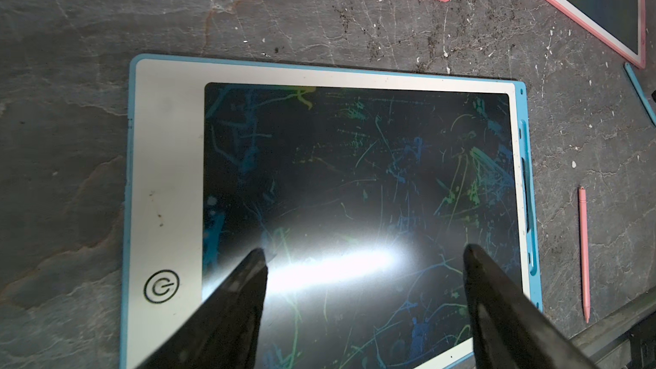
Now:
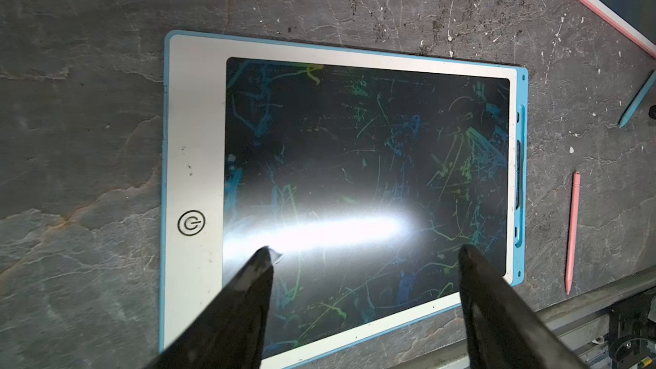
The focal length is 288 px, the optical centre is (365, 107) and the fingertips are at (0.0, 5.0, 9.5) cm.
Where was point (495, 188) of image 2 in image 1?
[504, 211]
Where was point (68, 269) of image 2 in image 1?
out of view
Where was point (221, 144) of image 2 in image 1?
[199, 185]
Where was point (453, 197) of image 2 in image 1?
[462, 225]
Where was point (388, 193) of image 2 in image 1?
[393, 227]
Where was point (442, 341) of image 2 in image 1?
out of view
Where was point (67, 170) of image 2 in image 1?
out of view
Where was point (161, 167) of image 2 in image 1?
[124, 219]
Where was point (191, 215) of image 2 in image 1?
[161, 276]
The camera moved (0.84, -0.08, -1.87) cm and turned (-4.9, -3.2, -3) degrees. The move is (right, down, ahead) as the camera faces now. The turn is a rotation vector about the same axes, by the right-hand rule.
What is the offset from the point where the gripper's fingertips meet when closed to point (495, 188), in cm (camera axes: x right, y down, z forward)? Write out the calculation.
In image 1: (504, 211)
Lens distortion: small
Corrected for the turn = (504, 211) rotated by (4.9, 3.2, 3) degrees = (515, 194)
Shift in x = 515 - 495 = 20 px
Pixels from centre = 515 - 365 = 150 px
Depth = (focal length * move right - pixels from centre * move ahead) / shift = (288 * 0.84 - 150 * (-1.87)) / 20 = (241.92 - (-280.5)) / 20 = 522.42 / 20 = 26.1 cm
Right of the camera ≈ 11.8 cm
Down from the camera ≈ 6.9 cm
Offset = (right, down, depth) - fingertips = (11.8, 6.9, 26.1) - (0.0, 5.0, 9.5) = (11.8, 1.9, 16.6) cm
Between the fingers? no
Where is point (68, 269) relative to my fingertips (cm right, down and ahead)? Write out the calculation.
In image 1: out of view, so can't triangulate
Depth ≈ 13.8 cm
Right of the camera ≈ -14.3 cm
Down from the camera ≈ 7.3 cm
Offset = (right, down, depth) - fingertips = (-14.3, 7.3, 13.8) - (0.0, 5.0, 9.5) = (-14.3, 2.3, 4.3) cm
Between the fingers? no
